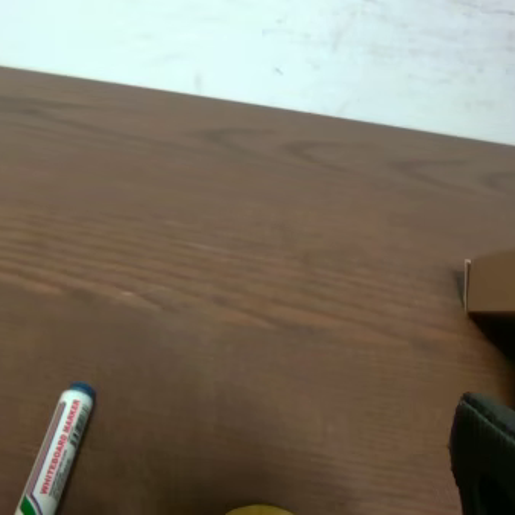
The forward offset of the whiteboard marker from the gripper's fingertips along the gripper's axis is ninety-five millimetres.
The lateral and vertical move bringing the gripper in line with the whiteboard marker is sixty-nine millimetres to the left and one hundred six millimetres down.
